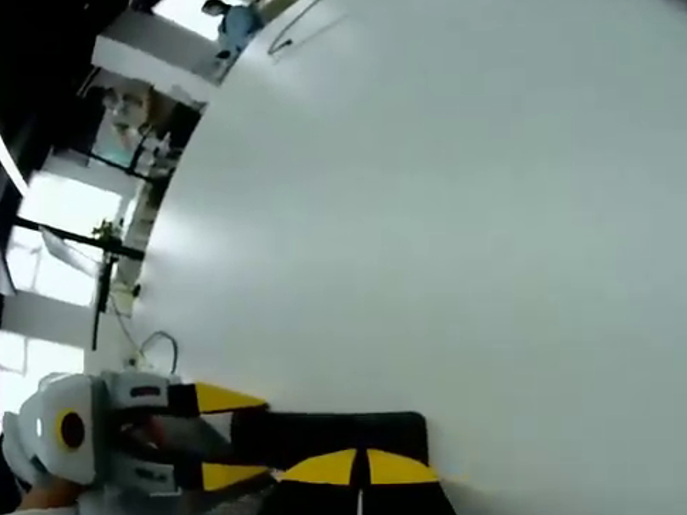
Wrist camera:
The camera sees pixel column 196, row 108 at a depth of 2424 mm.
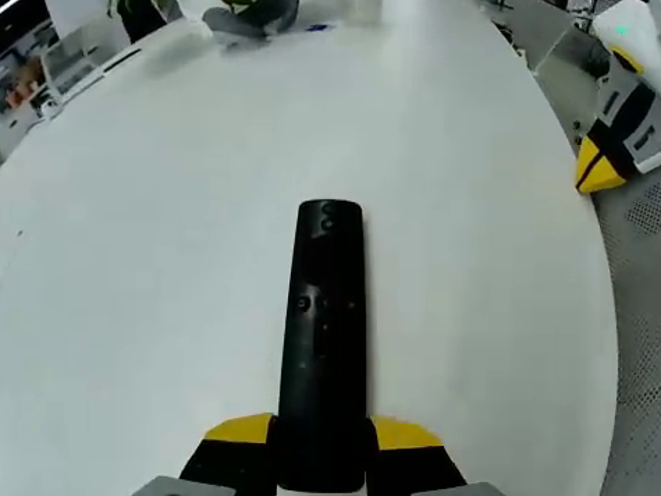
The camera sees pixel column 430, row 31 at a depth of 413 mm.
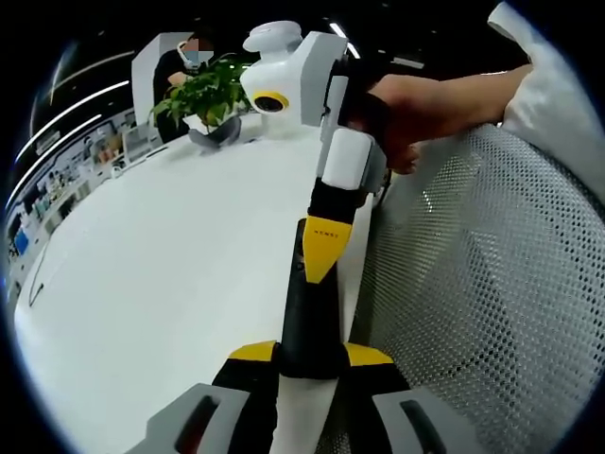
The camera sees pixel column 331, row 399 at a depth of 97 mm.
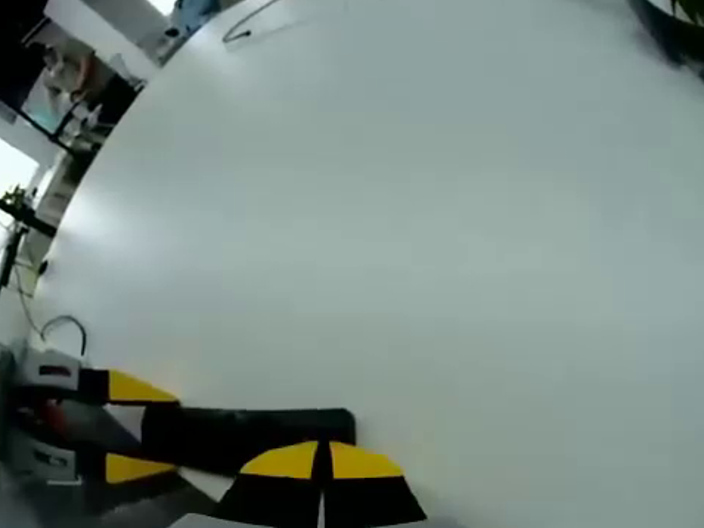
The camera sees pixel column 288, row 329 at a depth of 163 mm.
